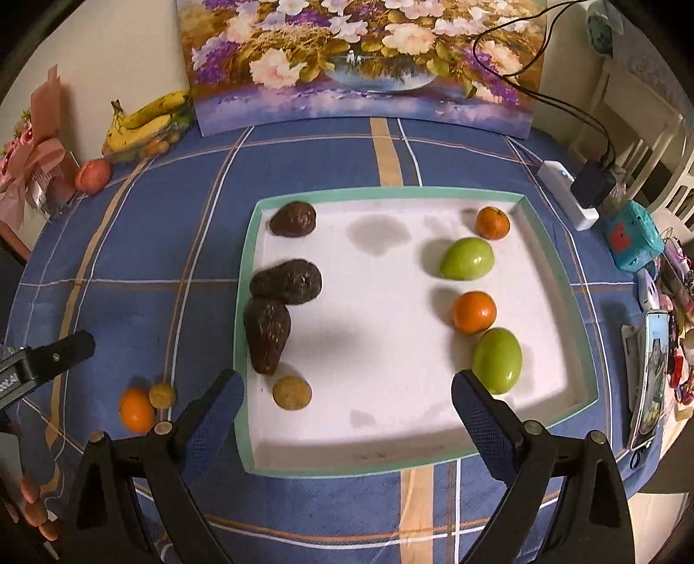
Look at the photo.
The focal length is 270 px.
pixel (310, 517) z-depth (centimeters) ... 14
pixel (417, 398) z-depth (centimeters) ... 18
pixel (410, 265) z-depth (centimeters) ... 23
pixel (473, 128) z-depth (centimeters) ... 35
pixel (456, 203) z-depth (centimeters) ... 25
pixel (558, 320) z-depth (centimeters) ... 20
